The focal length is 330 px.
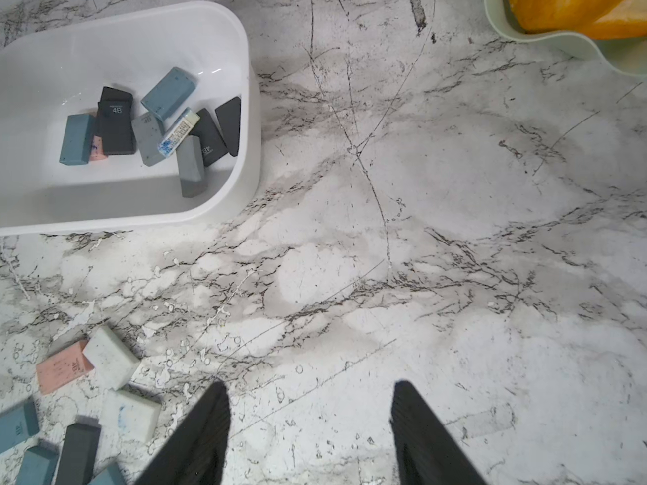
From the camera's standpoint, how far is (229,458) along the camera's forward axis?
10.27 inches

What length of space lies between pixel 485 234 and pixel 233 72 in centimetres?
25.2

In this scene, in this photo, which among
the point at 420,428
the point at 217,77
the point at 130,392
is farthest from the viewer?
the point at 217,77

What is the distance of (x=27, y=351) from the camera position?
0.300 m

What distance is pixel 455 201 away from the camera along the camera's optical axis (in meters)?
0.262

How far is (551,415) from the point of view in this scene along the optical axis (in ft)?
0.768

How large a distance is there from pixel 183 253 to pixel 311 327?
12.7 centimetres

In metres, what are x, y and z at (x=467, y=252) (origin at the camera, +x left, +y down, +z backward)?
(-0.108, 0.006, -0.255)

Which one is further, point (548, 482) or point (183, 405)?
point (183, 405)

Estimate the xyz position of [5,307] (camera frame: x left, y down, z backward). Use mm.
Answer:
(300, 57, -310)

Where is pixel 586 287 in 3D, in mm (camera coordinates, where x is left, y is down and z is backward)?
(-182, 28, -241)

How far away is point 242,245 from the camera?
0.282m

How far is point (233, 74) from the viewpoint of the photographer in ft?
0.977

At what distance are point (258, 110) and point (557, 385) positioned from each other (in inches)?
11.05

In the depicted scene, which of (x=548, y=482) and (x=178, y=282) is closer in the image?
(x=548, y=482)

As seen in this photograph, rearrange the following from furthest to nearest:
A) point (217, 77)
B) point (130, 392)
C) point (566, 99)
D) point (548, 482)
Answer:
point (217, 77) → point (130, 392) → point (566, 99) → point (548, 482)

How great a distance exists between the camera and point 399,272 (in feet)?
0.854

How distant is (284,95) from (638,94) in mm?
278

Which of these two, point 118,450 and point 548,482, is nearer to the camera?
point 548,482

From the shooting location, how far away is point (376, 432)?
248mm

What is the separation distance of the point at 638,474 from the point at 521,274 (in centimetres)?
12.5

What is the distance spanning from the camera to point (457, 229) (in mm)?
259

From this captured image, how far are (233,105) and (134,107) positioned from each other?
0.108 metres
